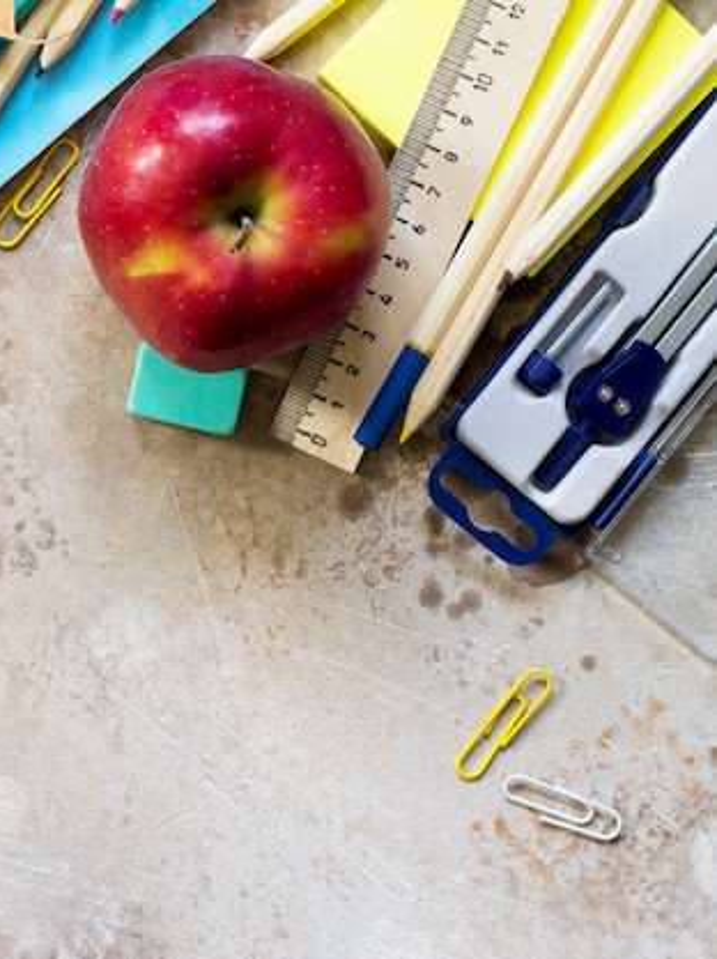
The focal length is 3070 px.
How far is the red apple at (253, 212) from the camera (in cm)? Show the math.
Edges: (229, 54), (229, 372)
True size ~ 7.7 cm
Apparent size = 372 - 54 = 318 px
Distance = focal length * true size / apparent size = 3070 * 7.7 / 318 = 74.3 cm
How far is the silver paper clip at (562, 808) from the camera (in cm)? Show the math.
Edges: (501, 784), (624, 832)
True size ~ 3.4 cm
Apparent size = sqrt((624 - 501)**2 + (832 - 784)**2) = 132 px
Distance = focal length * true size / apparent size = 3070 * 3.4 / 132 = 79.1 cm
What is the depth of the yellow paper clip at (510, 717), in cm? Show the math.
Edges: (548, 670), (459, 779)
True size ~ 3.7 cm
Apparent size = sqrt((548 - 459)**2 + (779 - 670)**2) = 141 px
Distance = focal length * true size / apparent size = 3070 * 3.7 / 141 = 80.6 cm
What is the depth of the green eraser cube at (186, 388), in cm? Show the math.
Edges: (131, 378), (241, 405)
True size ~ 2.9 cm
Apparent size = sqrt((241 - 131)**2 + (405 - 378)**2) = 113 px
Distance = focal length * true size / apparent size = 3070 * 2.9 / 113 = 78.8 cm
